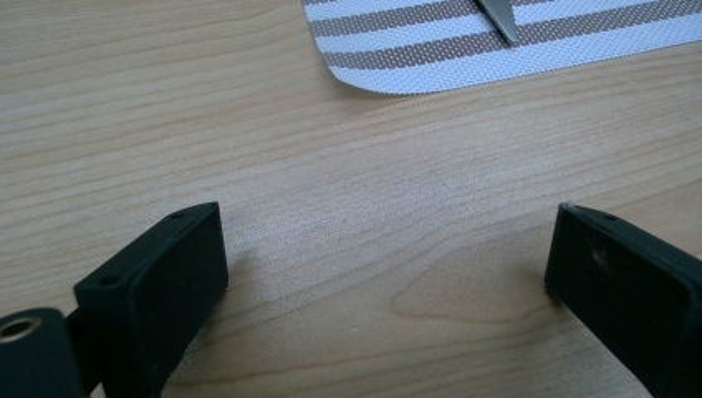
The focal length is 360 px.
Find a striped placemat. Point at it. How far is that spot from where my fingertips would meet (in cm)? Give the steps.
Where the fingertips would meet: pixel (382, 223), depth ≈ 11.4 cm
Striped placemat: pixel (401, 45), depth ≈ 13.9 cm
Ahead = object depth - fingertip depth = 13.9 - 11.4 = 2.5 cm
Right of the fingertips ≈ 1.0 cm
Down from the fingertips ≈ -6.7 cm
Total distance = sqrt(ahead^2 + right^2 + down^2) = sqrt(2.5^2 + 1.0^2 + (-6.7)^2) = 7.2 cm
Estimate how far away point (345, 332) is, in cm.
9.3
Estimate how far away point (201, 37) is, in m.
0.143
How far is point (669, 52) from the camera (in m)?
0.140
